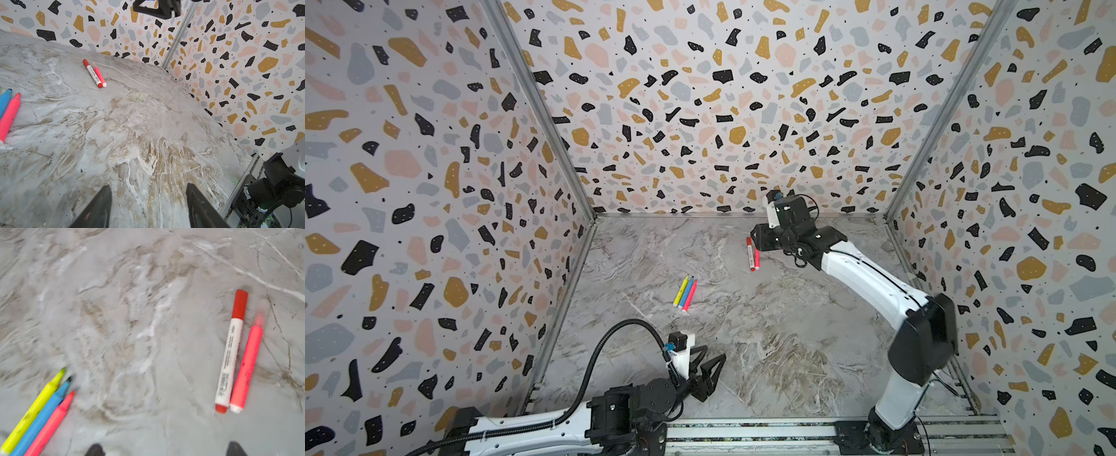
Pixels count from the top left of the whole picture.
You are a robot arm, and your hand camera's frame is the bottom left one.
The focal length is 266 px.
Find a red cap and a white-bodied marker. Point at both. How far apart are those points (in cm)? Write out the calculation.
Red cap: pixel (240, 302), depth ≈ 34.0 cm
White-bodied marker: pixel (229, 358), depth ≈ 31.6 cm
Offset across the image ≈ 6.5 cm
Depth offset = 34.0 - 31.6 = 2.4 cm
Straight-line distance = √(offset across the image² + depth offset²) = √(6.5² + 2.4²) = 6.9 cm
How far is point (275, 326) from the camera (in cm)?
33.4
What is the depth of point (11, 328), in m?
0.428
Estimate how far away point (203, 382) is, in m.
0.327
